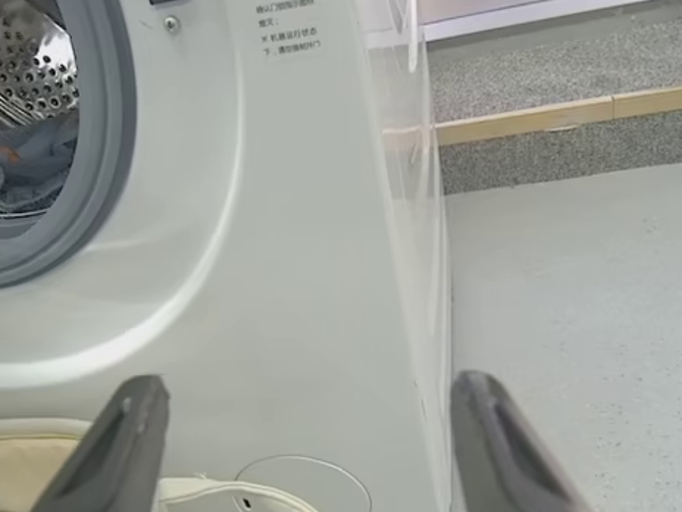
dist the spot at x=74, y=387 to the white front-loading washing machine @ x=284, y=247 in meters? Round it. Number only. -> 0.21
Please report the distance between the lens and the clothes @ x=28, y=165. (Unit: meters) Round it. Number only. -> 0.57
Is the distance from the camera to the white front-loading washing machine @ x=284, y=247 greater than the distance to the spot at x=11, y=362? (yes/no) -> no
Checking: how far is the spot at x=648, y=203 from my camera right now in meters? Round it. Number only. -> 1.01
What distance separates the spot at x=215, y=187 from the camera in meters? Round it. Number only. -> 0.43
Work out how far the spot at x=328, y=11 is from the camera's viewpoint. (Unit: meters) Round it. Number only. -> 0.36
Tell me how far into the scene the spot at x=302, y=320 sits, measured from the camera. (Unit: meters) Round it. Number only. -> 0.46
